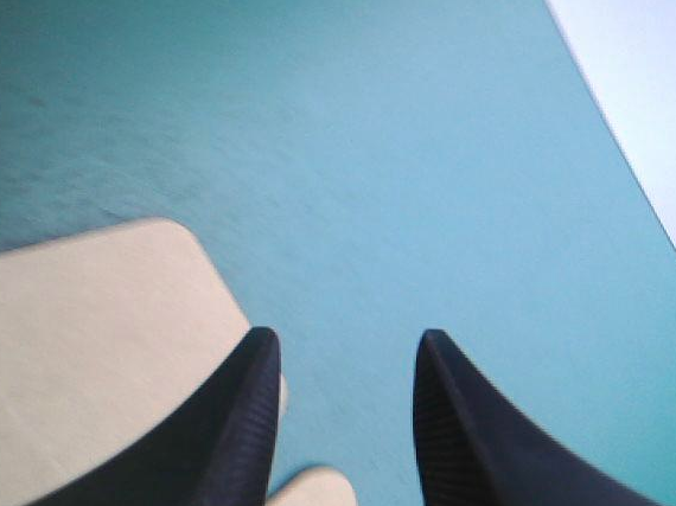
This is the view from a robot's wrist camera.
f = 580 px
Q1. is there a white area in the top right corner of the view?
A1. Yes, there's a white area in the top right corner.

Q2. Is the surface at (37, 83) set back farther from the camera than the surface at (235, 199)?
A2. No.

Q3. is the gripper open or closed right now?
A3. It's open, with a clear gap between the two fingers.

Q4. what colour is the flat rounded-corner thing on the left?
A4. It's a pale beige-pink.

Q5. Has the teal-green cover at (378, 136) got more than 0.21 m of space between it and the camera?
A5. Yes.

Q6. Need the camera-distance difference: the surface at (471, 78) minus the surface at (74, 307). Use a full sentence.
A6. The camera's distance to the surface at (471, 78) is greater than its distance to the surface at (74, 307) by 0.107 m.

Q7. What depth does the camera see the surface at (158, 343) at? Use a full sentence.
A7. The z-distance from the camera to the surface at (158, 343) is 0.275 m.

